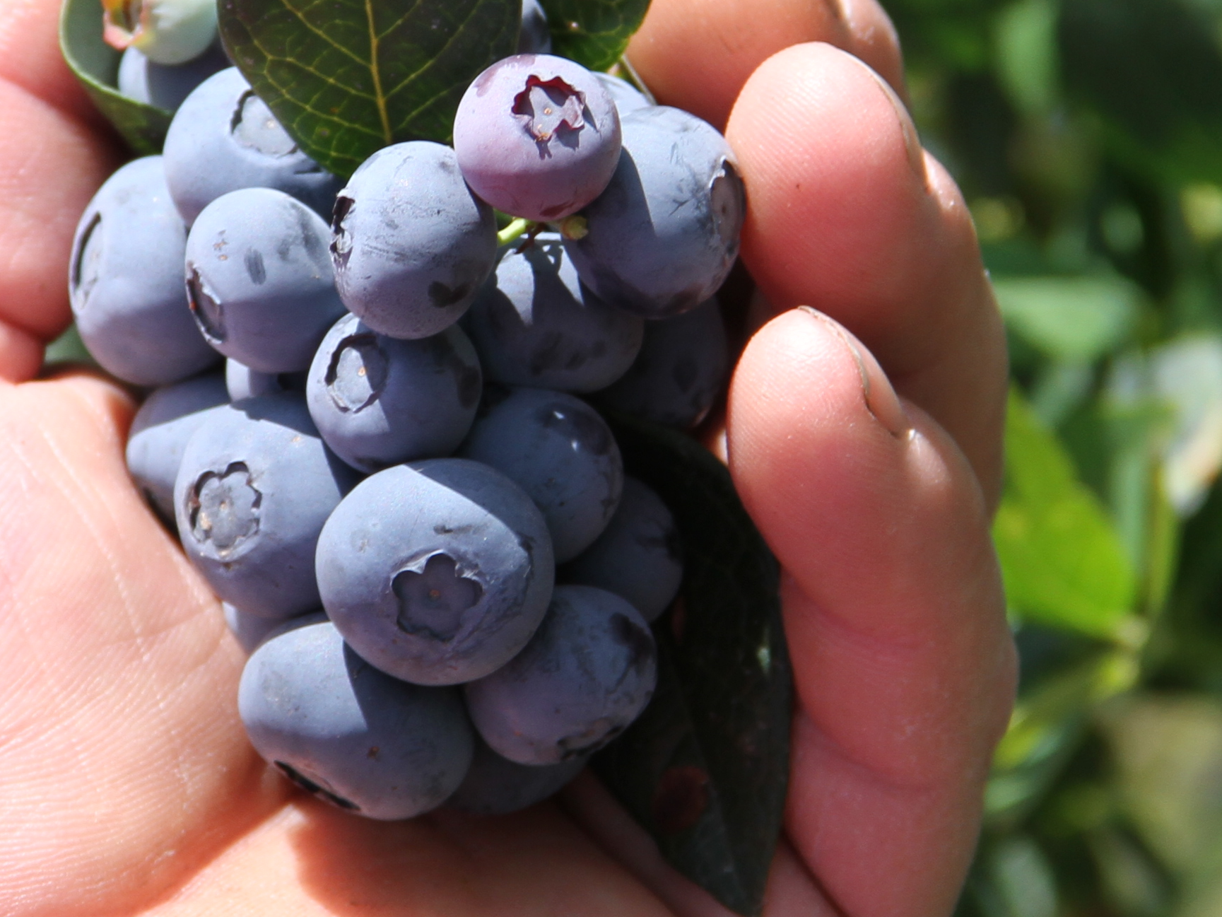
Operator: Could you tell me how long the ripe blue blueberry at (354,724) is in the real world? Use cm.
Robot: ~1.6 centimetres.
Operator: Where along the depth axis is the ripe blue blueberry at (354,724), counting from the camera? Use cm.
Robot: ~22.2 centimetres.
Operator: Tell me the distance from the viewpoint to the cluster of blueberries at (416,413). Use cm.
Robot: ~21.4 centimetres.
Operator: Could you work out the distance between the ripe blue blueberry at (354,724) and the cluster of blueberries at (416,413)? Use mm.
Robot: ~23 millimetres.
